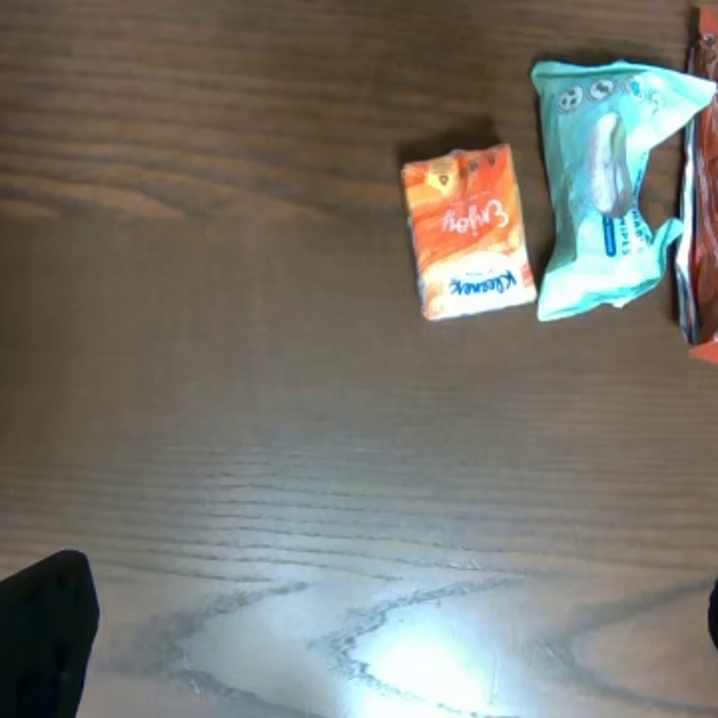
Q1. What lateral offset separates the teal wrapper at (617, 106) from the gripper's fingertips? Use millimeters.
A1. Right by 95 millimeters.

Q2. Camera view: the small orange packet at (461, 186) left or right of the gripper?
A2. Right.

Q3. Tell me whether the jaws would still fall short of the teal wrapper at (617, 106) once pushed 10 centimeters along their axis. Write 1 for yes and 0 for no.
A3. 1

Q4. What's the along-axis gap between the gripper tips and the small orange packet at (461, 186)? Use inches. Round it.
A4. 9 inches.

